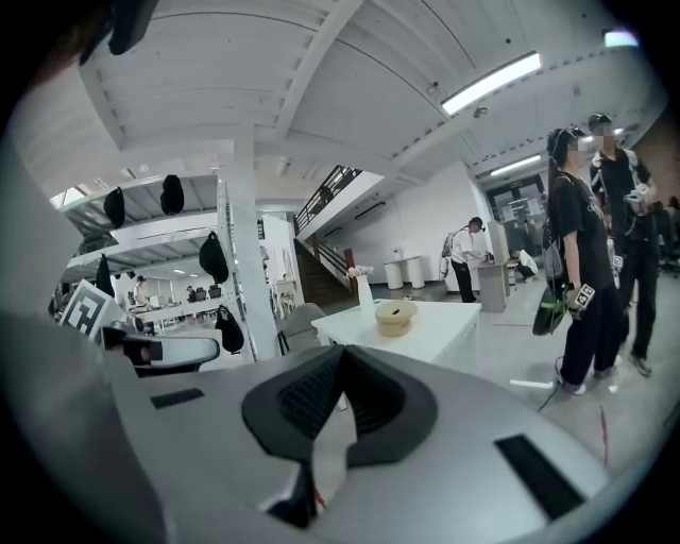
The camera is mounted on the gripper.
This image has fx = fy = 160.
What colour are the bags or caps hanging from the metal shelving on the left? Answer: Black
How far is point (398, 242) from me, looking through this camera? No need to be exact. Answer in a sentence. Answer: Point (398, 242) appears at a camera distance of 4.1 m.
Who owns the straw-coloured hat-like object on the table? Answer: Can't tell from the photo
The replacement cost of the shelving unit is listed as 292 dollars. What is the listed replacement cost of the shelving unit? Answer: The listed replacement cost is 292 dollars.
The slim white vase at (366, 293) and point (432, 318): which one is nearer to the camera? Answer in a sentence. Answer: Checking the slim white vase at (366, 293) against point (432, 318), the one with less depth is point (432, 318).
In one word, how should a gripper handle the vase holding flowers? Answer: Gently
